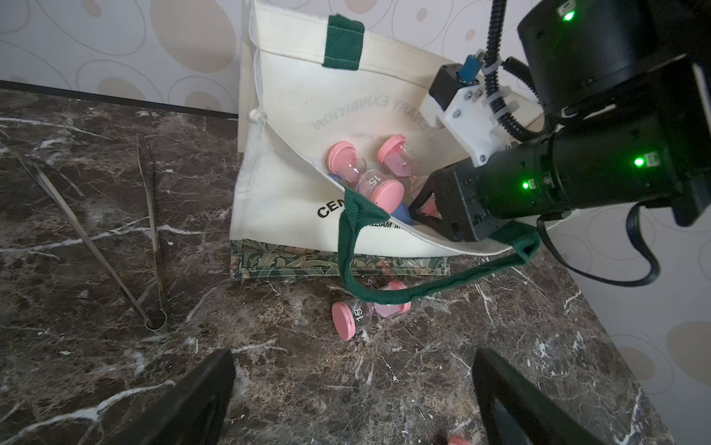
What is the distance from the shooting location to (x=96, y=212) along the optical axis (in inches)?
11.12

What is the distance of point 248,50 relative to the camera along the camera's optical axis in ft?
0.554

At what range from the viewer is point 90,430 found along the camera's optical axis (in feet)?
0.672

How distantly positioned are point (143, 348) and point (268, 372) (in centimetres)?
12.3

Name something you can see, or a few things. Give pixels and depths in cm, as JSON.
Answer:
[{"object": "fallen timer", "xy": [369, 312], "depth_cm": 31.4}]

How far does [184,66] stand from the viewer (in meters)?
0.384

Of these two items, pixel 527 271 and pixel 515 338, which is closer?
pixel 515 338

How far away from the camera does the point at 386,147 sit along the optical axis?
0.333 metres

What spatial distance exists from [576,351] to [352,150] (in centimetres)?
51.8

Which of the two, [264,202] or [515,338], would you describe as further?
[515,338]

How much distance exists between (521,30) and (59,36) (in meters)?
0.528

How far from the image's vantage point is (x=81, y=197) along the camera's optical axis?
28.5 centimetres

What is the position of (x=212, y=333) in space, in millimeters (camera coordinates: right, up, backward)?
(-155, -112, -267)

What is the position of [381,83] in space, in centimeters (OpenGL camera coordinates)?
(3.0, 14.9, -28.6)

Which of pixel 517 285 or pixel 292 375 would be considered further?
pixel 517 285

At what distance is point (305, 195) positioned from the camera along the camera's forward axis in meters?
0.215

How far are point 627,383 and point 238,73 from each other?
856mm

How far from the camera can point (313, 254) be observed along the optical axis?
0.331 meters
